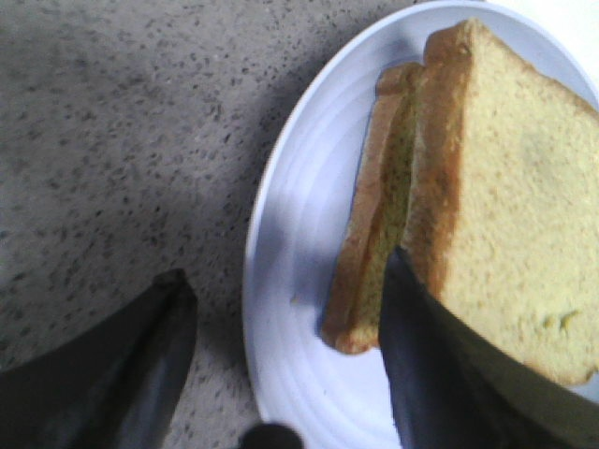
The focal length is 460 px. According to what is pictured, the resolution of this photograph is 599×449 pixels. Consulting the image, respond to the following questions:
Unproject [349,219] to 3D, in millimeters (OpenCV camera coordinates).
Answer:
(21, 7, 192)

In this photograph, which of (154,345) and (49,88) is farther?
(49,88)

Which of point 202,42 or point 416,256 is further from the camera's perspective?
point 202,42

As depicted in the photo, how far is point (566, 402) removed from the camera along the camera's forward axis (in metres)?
0.07

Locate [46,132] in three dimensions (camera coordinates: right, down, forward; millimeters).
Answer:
(-81, -23, 148)

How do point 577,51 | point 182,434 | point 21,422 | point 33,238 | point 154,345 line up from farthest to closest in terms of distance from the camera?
point 577,51 > point 182,434 > point 33,238 > point 154,345 > point 21,422

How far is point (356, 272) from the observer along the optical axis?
180mm

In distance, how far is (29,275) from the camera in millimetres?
145

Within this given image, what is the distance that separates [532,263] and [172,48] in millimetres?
150

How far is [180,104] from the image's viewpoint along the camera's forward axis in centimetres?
16.8

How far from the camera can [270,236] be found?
0.540 ft

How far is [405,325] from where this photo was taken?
0.342ft

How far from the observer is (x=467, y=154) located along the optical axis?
14.9 cm

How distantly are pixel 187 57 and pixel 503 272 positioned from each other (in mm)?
135

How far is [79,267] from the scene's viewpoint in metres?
0.15

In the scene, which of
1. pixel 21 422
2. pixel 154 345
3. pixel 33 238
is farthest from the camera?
pixel 33 238

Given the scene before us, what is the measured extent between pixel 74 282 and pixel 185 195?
4.6cm

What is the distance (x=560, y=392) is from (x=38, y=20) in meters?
0.17

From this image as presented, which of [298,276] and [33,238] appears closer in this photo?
[33,238]

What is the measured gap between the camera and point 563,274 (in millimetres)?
174

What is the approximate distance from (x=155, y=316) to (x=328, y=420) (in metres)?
0.12

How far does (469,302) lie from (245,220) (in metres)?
0.09

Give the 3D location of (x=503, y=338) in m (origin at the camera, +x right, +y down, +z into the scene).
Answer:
(0.068, 0.045, 0.155)
